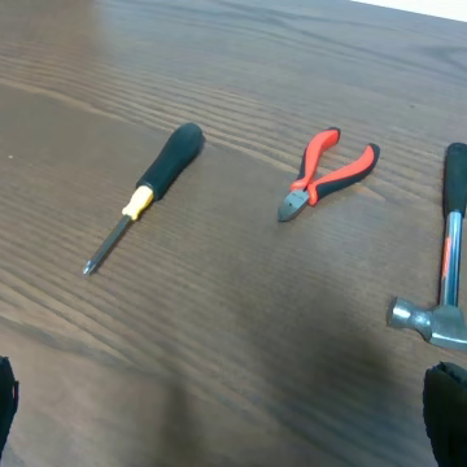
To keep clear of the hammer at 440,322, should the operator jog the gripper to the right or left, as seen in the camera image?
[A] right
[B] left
[B] left
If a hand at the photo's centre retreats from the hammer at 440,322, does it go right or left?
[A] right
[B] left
[B] left
